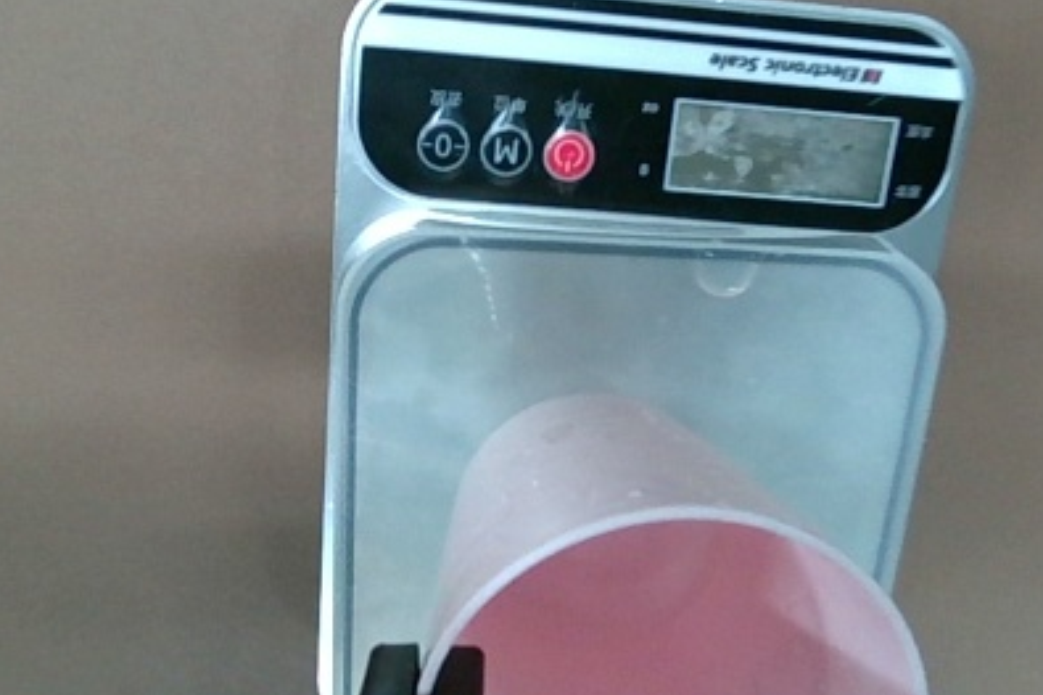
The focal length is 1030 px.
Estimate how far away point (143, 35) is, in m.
0.240
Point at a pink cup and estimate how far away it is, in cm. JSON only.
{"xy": [677, 640], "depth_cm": 21.5}
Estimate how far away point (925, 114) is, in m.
0.239
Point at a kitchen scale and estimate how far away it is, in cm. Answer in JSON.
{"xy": [672, 199], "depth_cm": 24.2}
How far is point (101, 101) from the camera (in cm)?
24.4
